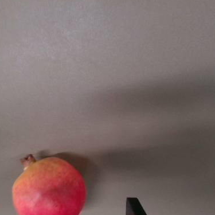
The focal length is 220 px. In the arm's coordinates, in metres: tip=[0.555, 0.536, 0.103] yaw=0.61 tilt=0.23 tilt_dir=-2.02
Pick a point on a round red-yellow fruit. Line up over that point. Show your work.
Round red-yellow fruit: pixel (48, 194)
Spot straight below the gripper: (84, 152)
Error right in the picture: about -0.024 m
Error up in the picture: about -0.021 m
Picture right, in the arm's axes = (cos(yaw), sin(yaw)) = (cos(0.61), sin(0.61)) = (0.820, 0.573)
Picture up, in the arm's axes = (-sin(yaw), cos(yaw)) = (-0.573, 0.820)
Move = error right * picture right + error up * picture up = -0.024 * (0.820, 0.573) + (-0.021) * (-0.573, 0.820) = (-0.008, -0.031) m
New position = tip + move = (0.555, 0.536) + (-0.008, -0.031) = (0.547, 0.505) m
Length of the move = sqrt((-0.008)^2 + (-0.031)^2) = 0.032 m
Lined up before the move (within 0.02 m)? 0.032 >= 0.02, so no
